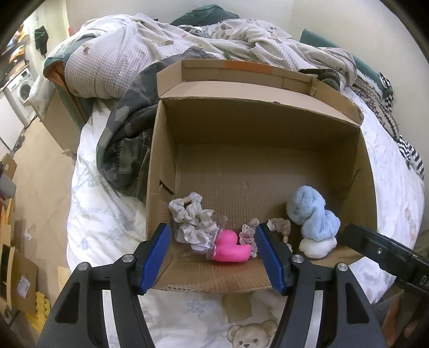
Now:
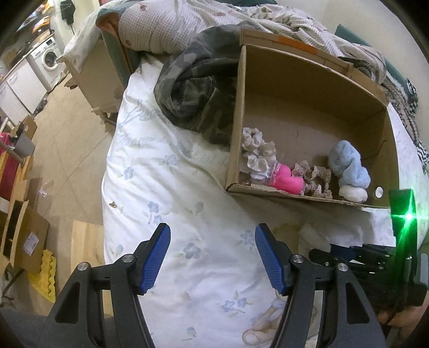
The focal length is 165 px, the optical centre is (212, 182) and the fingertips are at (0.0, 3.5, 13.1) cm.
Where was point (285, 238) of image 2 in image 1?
[235, 306]
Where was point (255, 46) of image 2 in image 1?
[173, 98]
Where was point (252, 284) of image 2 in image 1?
[207, 343]
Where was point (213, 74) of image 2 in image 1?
[148, 128]
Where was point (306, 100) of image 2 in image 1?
[257, 140]
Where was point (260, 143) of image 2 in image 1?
[196, 214]
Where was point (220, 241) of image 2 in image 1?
[169, 309]
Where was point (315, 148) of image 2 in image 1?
[271, 198]
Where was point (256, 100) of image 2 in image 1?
[195, 153]
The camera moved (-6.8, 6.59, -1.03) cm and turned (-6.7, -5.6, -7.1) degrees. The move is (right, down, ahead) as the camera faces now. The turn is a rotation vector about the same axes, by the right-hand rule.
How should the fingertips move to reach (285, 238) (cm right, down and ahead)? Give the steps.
In image 1: (235, 306)
Lens distortion: too large to triangulate
Depth ≈ 19.5 cm
Right of the camera ≈ 9.7 cm
Down from the camera ≈ 7.5 cm
Offset = (right, down, depth) - fingertips = (9.7, 7.5, 19.5) - (0.0, 3.5, 13.1) = (9.7, 4.0, 6.4) cm
Between the fingers? no
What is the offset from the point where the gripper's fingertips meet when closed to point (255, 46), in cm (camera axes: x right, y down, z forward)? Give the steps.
In image 1: (173, 98)
Lens distortion: too large to triangulate
Depth ≈ 15.2 cm
Right of the camera ≈ 5.4 cm
Down from the camera ≈ -17.2 cm
Offset = (right, down, depth) - fingertips = (5.4, -17.2, 15.2) - (0.0, 3.5, 13.1) = (5.4, -20.7, 2.1) cm
Between the fingers? no
